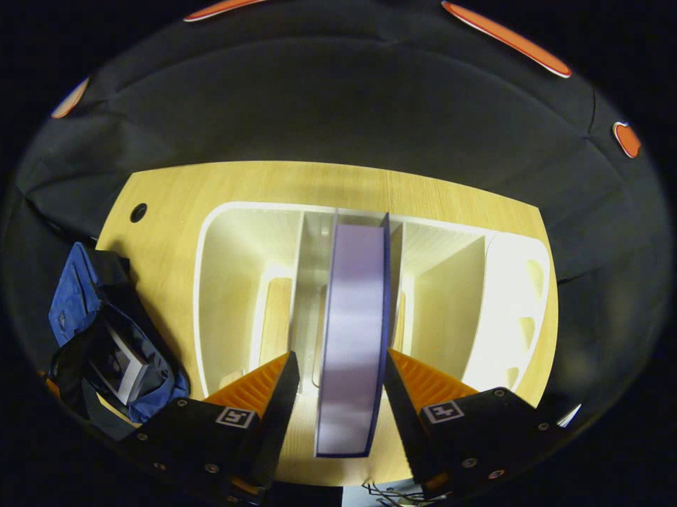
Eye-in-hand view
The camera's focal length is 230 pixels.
(1) The spot at (276, 157) and the spot at (357, 217): which of them is farther from the lens? Return JSON.
Solution: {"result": "spot at (276, 157)"}
(2) The spot at (227, 100) and the spot at (221, 117): which of them is farther from the lens? Return JSON.
Solution: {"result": "spot at (221, 117)"}
(3) The spot at (458, 267) and the spot at (269, 251): which of them is farther from the lens? Return JSON.
Solution: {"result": "spot at (269, 251)"}
